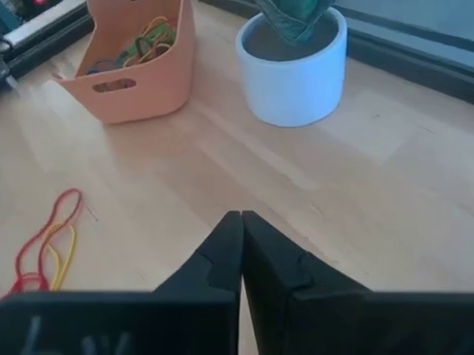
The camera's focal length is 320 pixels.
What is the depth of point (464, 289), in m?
0.201
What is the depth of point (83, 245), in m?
0.295
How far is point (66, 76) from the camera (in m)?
0.483
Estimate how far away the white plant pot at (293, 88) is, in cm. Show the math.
Real size ≈ 9.1 cm
Edges: (241, 73), (344, 64)
Size in the image = √((344 - 241)² + (73 - 64)²) = 103 px
Depth = focal length × real size / size in the image = 320 × 9.1 / 103 = 28.3 cm
